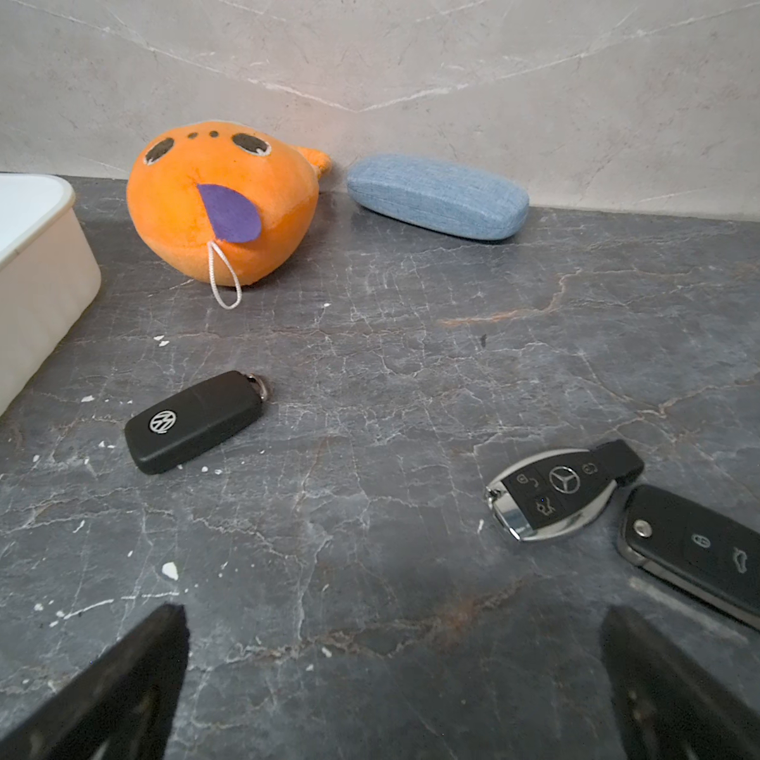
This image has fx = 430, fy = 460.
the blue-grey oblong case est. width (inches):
2.1
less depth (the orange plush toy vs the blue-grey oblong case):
orange plush toy
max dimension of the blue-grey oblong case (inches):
6.0
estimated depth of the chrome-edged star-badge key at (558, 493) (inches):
7.1
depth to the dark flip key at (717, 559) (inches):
6.4
